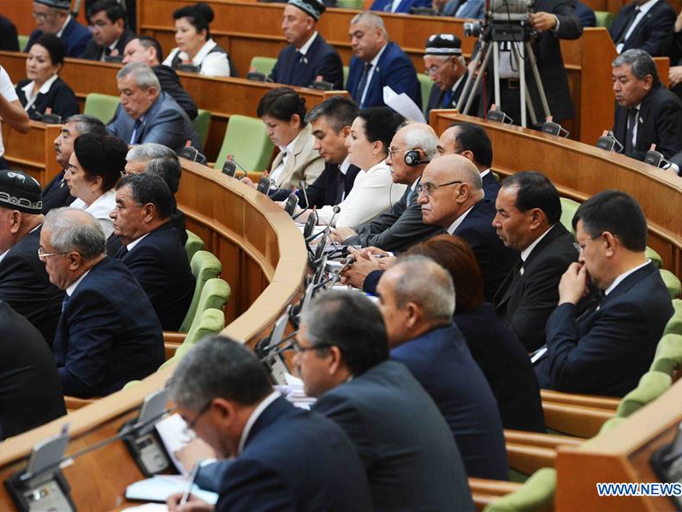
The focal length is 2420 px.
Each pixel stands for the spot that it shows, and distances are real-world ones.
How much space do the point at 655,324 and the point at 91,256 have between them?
5.54 ft

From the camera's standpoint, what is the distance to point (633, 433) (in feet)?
12.3

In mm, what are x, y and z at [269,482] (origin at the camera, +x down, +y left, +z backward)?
(336, 105, -3592)

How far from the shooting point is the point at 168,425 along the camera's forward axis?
14.5ft

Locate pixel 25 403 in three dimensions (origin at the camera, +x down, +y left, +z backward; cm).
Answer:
(36, 76, -585)

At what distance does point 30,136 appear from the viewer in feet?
41.1

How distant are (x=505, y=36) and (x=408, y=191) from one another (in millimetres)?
2098

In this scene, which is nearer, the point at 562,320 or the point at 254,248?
the point at 562,320

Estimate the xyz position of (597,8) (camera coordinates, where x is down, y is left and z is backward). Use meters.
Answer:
(-1.56, -1.63, -15.34)

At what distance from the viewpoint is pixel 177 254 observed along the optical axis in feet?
26.6

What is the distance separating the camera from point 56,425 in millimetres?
4154

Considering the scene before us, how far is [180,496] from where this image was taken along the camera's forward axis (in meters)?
3.97

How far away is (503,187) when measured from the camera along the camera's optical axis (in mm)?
7136

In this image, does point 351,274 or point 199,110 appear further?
point 199,110

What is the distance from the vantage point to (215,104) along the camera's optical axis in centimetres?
1364

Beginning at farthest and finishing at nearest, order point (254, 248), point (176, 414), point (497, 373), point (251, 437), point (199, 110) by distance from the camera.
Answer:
point (199, 110), point (254, 248), point (497, 373), point (176, 414), point (251, 437)

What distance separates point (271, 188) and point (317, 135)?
340mm

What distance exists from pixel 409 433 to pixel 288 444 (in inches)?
17.3

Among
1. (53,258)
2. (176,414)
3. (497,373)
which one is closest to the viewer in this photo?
(176,414)

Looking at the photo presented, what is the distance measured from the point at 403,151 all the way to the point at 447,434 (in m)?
4.56

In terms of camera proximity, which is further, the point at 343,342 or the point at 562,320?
the point at 562,320

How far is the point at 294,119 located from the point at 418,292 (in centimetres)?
597

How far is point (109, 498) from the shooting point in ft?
13.6
